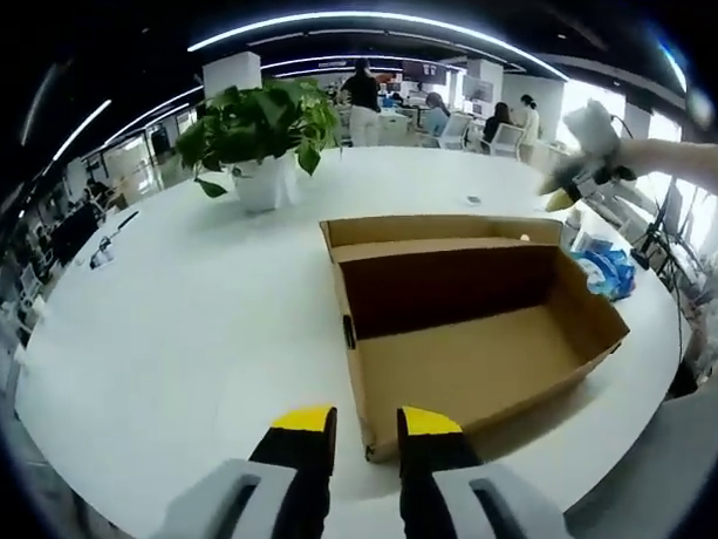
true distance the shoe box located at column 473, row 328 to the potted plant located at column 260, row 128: 44.4 centimetres
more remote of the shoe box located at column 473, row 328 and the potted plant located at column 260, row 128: The potted plant
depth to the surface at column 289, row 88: 32.7 centimetres
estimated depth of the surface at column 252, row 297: 31.2 centimetres
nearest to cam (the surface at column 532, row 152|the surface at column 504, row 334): The surface at column 504, row 334
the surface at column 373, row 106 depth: 227.1 centimetres
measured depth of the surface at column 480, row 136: 251.1 centimetres
